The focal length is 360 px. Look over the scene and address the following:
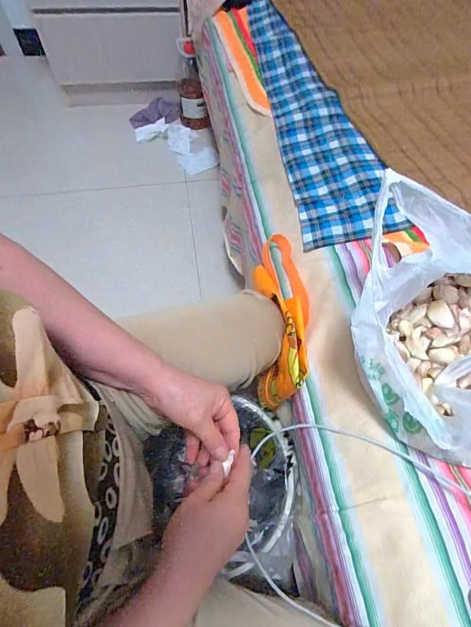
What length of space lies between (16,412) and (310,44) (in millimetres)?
883

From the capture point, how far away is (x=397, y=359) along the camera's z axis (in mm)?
326

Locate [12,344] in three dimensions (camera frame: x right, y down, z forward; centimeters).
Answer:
(-14.0, 2.0, 23.5)

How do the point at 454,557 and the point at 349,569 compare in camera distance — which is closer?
the point at 454,557

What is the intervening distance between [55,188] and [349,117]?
1037 mm

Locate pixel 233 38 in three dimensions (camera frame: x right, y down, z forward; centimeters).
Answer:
(0.1, -65.5, 88.9)

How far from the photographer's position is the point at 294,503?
495mm

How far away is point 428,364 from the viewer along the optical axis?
1.262ft

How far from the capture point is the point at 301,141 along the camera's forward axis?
62.1 cm

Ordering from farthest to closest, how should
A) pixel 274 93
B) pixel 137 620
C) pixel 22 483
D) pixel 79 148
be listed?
pixel 79 148 → pixel 274 93 → pixel 137 620 → pixel 22 483

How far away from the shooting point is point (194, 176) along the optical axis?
1.285m

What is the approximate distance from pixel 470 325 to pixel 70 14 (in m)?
1.832

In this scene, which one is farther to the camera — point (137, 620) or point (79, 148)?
point (79, 148)

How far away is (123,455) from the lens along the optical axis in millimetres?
360

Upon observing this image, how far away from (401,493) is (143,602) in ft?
0.851

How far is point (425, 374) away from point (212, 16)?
1097 millimetres

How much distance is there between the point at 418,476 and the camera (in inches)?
13.95

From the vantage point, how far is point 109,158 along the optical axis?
4.525 ft

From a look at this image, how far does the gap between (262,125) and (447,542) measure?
0.696m

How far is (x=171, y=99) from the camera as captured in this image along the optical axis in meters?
1.407

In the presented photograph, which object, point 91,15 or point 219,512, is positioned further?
point 91,15

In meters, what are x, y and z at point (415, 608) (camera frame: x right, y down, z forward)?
(0.168, 0.274, 0.323)

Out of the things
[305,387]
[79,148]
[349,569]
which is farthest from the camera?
[79,148]
